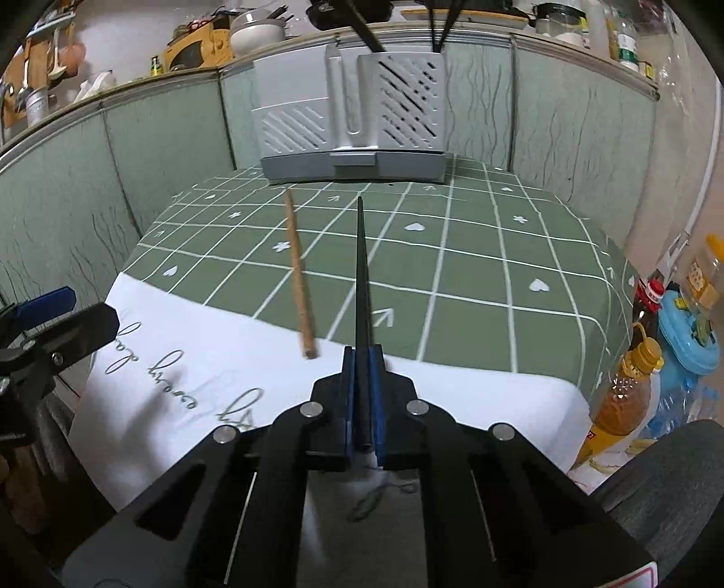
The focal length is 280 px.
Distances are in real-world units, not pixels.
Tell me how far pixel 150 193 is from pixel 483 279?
2.759 feet

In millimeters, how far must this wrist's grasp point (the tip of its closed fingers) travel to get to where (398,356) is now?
19

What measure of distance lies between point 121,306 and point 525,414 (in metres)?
0.285

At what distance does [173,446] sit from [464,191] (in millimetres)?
338

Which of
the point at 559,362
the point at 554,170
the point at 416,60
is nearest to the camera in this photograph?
the point at 559,362

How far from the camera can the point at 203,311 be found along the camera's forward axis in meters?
0.165

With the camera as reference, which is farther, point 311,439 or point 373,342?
point 373,342

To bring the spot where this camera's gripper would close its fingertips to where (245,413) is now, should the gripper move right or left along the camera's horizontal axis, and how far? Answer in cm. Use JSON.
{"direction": "left", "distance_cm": 5.2}

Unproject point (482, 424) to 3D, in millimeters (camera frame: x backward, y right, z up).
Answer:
(-99, 52, -57)

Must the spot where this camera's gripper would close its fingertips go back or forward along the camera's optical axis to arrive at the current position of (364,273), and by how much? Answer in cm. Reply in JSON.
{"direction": "forward", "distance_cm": 4.6}

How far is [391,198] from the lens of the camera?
27.4 cm

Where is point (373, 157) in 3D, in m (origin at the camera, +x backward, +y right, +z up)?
(-0.292, 0.017, 0.149)

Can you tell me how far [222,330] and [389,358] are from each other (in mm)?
98

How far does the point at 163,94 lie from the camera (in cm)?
50.3

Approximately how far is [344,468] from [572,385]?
0.397ft

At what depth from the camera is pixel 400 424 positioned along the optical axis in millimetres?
75

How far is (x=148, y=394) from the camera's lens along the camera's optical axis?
0.363 ft

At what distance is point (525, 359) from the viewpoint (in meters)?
0.120

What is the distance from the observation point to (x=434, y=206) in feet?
0.834

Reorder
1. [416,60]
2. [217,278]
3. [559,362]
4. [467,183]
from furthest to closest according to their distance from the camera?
[467,183] → [416,60] → [217,278] → [559,362]

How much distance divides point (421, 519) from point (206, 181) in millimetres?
511

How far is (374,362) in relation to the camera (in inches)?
4.23

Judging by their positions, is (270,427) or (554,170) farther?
(554,170)

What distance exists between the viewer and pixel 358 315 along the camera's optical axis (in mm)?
147

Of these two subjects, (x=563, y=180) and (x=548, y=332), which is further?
(x=563, y=180)

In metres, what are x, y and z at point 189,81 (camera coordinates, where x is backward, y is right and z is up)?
(-0.565, -0.532, 0.653)

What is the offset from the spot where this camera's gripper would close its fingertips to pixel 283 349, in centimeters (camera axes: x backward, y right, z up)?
(-0.9, -4.0, 0.5)
